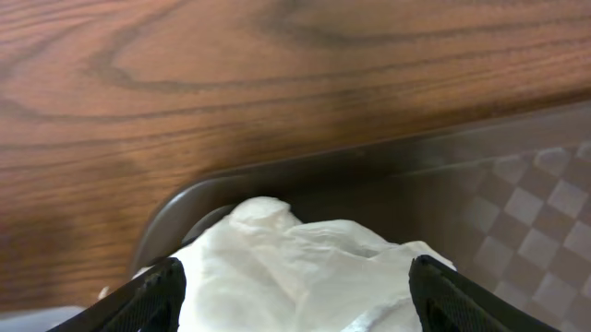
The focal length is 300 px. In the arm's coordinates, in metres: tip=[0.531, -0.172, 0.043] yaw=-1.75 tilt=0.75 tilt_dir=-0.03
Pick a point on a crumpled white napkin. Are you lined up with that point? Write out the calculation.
Crumpled white napkin: pixel (305, 263)
Going straight down, the gripper lands at: (306, 266)
Offset right in the picture ≈ 0.000 m
Offset up in the picture ≈ 0.001 m
Picture right, in the arm's axes = (cos(yaw), sin(yaw)) = (cos(-1.75), sin(-1.75)) = (-0.178, -0.984)
Picture up, in the arm's axes = (-sin(yaw), cos(yaw)) = (0.984, -0.178)
Move = offset right · picture right + offset up · picture up = 0.000 · (-0.178, -0.984) + 0.001 · (0.984, -0.178) = (0.001, 0.000) m
Target = tip + move = (0.531, -0.172) + (0.001, 0.000) = (0.532, -0.172) m
Distance to move = √(0.001² + 0.000²) = 0.001 m
Lined up (within 0.02 m)? 0.001 < 0.02, so yes
